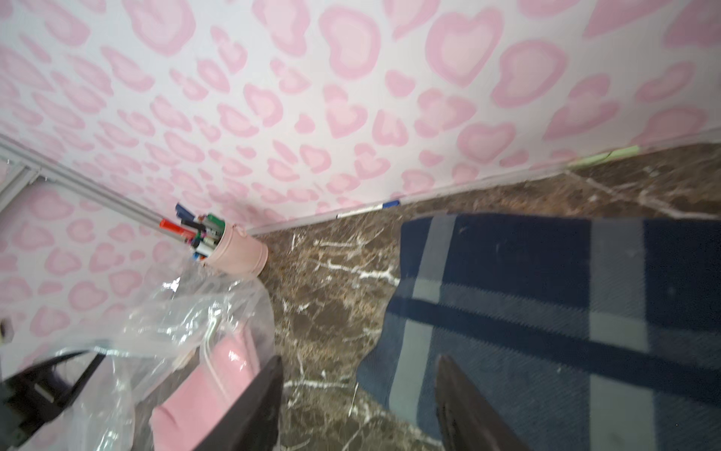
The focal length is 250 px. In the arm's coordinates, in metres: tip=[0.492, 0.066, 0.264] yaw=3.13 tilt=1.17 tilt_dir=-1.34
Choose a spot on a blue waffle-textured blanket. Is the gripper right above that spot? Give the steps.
Blue waffle-textured blanket: at (572, 312)
Where the gripper would land: (460, 403)
Error right in the picture ~ 0.100 m
Error up in the picture ~ 0.054 m
Picture right, in the arm's axes = (cos(yaw), sin(yaw)) = (cos(3.13), sin(3.13)) = (-1.000, 0.012)
Picture up, in the arm's axes = (-sin(yaw), cos(yaw)) = (-0.012, -1.000)
Move = error right * picture right + error up * picture up = 0.100 * (-1.000, 0.012) + 0.054 * (-0.012, -1.000) = (-0.101, -0.053) m
Goal = tip + move = (0.492, 0.066) + (-0.101, -0.053) = (0.391, 0.013) m
Length of the move = sqrt((-0.101)**2 + (-0.053)**2) = 0.114 m
Lined up (within 0.02 m)? 0.114 >= 0.02, so no
